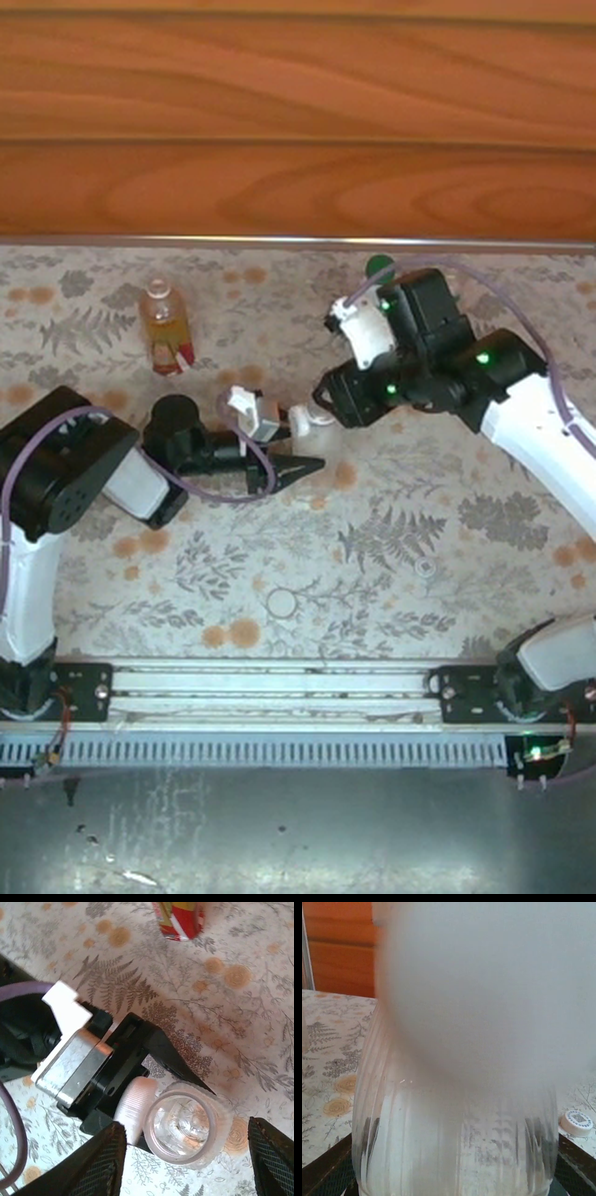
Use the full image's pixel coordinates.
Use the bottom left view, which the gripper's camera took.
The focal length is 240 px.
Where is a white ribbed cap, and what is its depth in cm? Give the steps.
Position in the image: (132, 1104)
Edge pixels: (119, 1101), (147, 1113)
Apparent size = √((147 - 119)² + (1113 - 1101)²) = 30 px
True size ≈ 1.7 cm
Distance = focal length × true size / apparent size = 240 × 1.7 / 30 = 13.6 cm
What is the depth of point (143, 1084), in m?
0.14
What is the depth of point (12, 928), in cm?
46.0
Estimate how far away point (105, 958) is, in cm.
40.2
